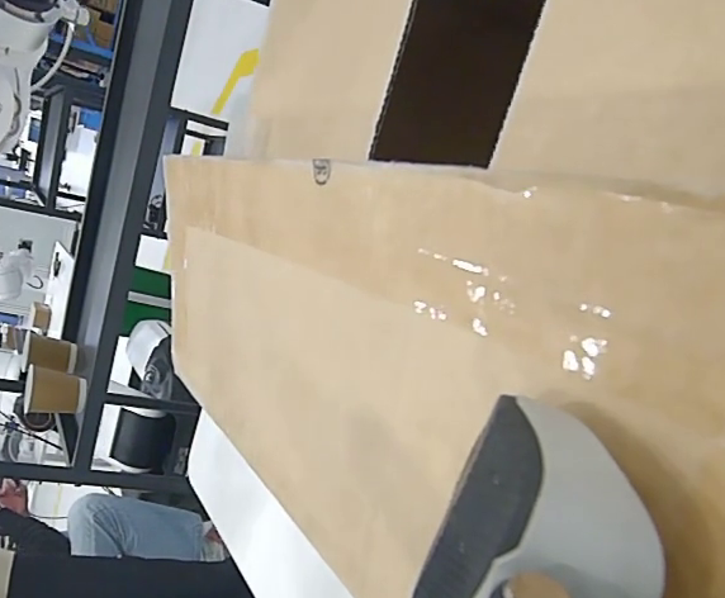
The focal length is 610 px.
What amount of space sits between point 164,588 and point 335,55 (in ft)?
2.98

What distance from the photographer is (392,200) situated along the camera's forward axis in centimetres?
15.4

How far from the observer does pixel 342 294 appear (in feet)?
0.57

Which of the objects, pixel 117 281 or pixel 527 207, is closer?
pixel 527 207

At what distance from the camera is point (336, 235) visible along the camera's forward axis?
0.581ft

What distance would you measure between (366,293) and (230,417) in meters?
0.12

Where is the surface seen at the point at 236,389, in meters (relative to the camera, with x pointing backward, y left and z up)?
(-0.246, 0.052, -0.040)

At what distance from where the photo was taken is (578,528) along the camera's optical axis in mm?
84

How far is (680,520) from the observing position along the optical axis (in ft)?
0.31

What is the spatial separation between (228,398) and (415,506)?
0.13 m

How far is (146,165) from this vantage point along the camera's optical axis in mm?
716

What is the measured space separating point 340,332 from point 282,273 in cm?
4.3

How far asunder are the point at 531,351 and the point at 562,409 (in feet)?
0.04

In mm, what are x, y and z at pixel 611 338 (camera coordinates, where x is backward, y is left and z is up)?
(-105, -37, -7)

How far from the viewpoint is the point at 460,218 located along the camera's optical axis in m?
0.13

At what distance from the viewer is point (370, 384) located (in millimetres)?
163

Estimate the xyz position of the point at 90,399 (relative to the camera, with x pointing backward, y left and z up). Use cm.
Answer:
(-73.4, 35.3, -13.7)

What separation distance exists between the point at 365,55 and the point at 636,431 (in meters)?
0.18

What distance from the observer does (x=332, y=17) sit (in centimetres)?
26.3
